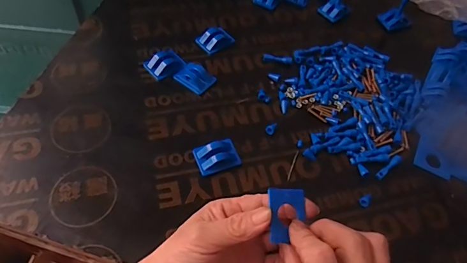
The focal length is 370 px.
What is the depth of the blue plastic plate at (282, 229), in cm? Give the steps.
Endpoints: (285, 189), (288, 243)
Physical size ~ 4.2 cm
Size in pixels = sqrt((288 - 285)**2 + (243 - 189)**2) = 54 px
Distance from the camera = focal length * physical size / size in pixels = 370 * 4.2 / 54 = 28.8 cm
